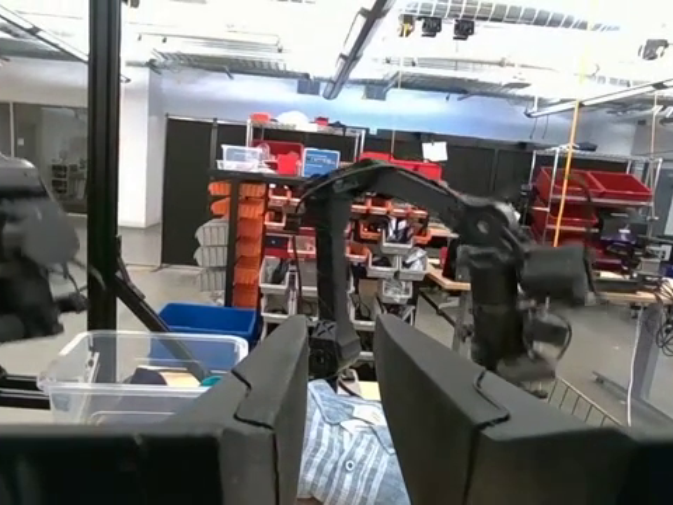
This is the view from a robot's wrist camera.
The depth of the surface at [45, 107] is 492.4 centimetres.
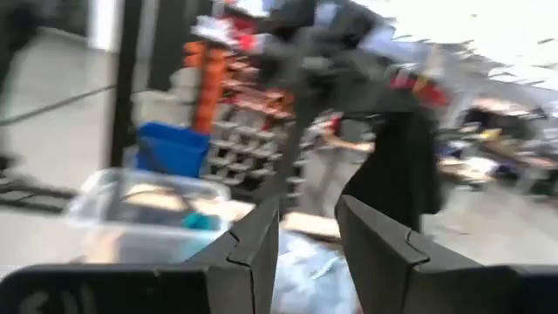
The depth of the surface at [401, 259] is 6.0 centimetres.
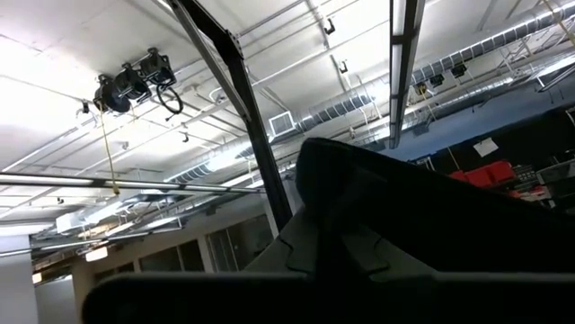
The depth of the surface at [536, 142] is 412.3 centimetres.
